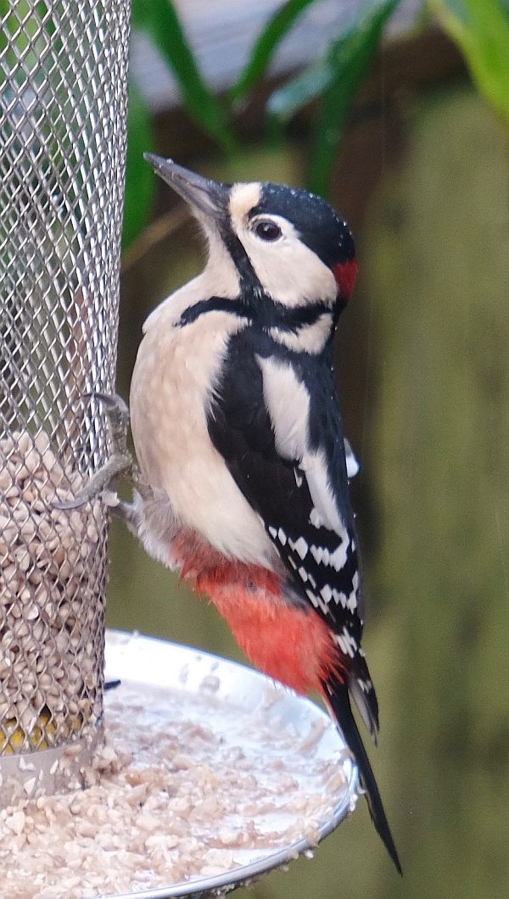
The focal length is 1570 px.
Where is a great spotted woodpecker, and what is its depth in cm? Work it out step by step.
Position in the image: (258, 441)
Edges: (215, 182), (399, 868)
Apparent size = sqrt((399 - 215)**2 + (868 - 182)**2) = 710 px
Physical size ~ 21.0 cm
Distance from the camera = focal length * physical size / apparent size = 1570 * 21.0 / 710 = 46.4 cm
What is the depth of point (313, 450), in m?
0.472
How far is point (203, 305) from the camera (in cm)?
46.1
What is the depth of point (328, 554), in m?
0.476
